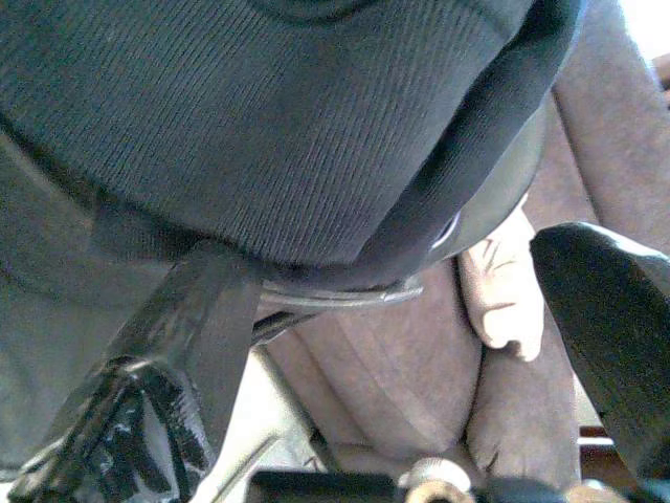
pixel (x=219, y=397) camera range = 0.07 m.
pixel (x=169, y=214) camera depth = 0.09 m.
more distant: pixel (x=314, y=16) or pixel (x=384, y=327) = Pixel (x=384, y=327).
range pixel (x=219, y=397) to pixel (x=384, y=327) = 0.65 m.
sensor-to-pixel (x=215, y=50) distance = 0.08 m.
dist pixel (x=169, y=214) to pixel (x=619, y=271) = 0.08 m.
